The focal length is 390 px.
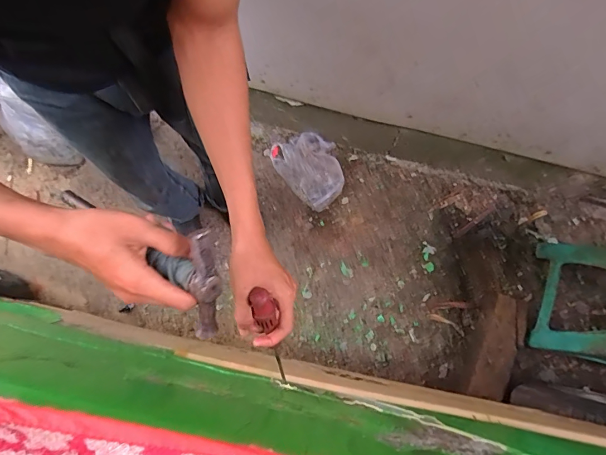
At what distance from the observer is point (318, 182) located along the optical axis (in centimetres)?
132.0

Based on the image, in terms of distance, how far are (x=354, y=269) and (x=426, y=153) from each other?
428mm

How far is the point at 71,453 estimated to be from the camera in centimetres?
27.1

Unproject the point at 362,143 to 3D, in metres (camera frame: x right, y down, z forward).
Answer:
(0.190, -0.268, 1.257)

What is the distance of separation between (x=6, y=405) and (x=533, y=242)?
4.453ft

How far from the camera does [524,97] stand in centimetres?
85.5

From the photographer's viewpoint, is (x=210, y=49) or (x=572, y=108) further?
(x=572, y=108)

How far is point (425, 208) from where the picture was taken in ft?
4.265

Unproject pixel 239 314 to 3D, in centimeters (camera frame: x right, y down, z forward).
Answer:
(-7.2, 9.8, 44.3)

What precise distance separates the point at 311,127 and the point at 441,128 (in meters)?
0.393

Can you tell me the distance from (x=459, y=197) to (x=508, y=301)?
357 millimetres

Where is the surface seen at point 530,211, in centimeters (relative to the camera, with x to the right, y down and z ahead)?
(73.5, -5.2, 126.9)

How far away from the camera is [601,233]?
1244mm

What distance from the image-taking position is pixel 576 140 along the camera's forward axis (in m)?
0.940

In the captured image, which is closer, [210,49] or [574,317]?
[210,49]

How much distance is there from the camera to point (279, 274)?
17.89 inches

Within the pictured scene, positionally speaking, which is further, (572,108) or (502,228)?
(502,228)

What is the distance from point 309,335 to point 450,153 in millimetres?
710

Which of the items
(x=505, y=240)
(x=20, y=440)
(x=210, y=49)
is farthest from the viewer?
(x=505, y=240)

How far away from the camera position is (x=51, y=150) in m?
1.338

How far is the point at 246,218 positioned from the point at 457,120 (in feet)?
2.547

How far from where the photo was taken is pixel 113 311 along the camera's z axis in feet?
4.150

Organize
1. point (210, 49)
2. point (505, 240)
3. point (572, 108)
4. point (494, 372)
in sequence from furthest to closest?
point (505, 240) → point (494, 372) → point (572, 108) → point (210, 49)
